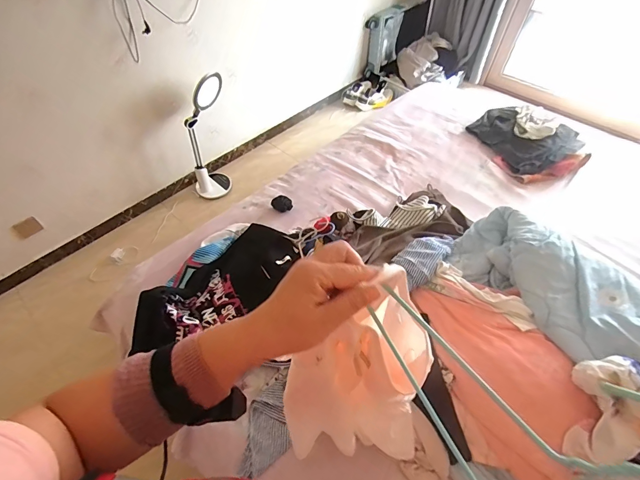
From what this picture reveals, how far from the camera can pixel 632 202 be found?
138.7cm

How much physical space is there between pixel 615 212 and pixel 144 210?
6.442 feet

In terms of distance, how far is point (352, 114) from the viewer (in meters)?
2.269

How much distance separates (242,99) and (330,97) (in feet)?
2.100

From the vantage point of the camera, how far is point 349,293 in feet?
1.085

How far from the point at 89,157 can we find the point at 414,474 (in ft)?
5.133

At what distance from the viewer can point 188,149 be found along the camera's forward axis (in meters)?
1.732

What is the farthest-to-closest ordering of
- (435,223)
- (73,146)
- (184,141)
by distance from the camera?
(184,141)
(73,146)
(435,223)

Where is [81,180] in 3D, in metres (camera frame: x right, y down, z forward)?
(-1.046, -0.261, 1.446)

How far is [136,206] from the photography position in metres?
1.739

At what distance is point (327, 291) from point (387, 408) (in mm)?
617

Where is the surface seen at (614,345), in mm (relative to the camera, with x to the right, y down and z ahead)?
(576, 208, 780)

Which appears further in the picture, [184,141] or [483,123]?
[184,141]

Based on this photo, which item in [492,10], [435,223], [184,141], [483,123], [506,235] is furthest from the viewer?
[492,10]

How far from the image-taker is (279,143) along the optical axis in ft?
6.822

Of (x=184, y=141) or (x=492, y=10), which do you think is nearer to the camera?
(x=184, y=141)

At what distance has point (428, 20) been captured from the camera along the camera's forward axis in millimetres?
2342

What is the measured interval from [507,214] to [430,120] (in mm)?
719

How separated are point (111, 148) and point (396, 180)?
1196 millimetres

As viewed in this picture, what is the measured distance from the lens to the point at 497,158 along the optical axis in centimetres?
139.7

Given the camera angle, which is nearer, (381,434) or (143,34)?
(381,434)

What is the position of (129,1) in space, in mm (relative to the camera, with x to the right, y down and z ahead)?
(-673, -838, 1163)

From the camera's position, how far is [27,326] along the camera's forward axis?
159.5 centimetres
